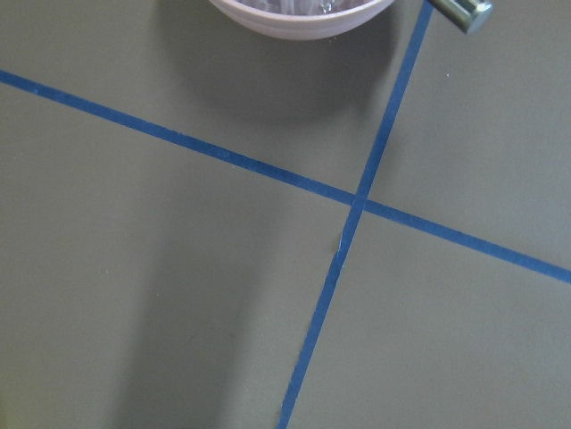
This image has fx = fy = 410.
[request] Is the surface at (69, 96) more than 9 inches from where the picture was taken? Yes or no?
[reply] Yes.
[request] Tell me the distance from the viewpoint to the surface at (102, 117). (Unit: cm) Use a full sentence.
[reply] Relative to the camera, the surface at (102, 117) sits at a depth of 34 centimetres.
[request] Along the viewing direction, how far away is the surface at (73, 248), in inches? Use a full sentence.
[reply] The surface at (73, 248) lies at roughly 13 inches from the camera.
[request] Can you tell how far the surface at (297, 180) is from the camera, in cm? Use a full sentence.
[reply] From where the picture was taken, the surface at (297, 180) is about 34 centimetres away.
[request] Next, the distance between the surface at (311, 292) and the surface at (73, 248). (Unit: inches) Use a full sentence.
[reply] The vector from the surface at (311, 292) to the surface at (73, 248) has a length of 8 inches.
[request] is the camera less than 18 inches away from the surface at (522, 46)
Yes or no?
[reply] Yes.
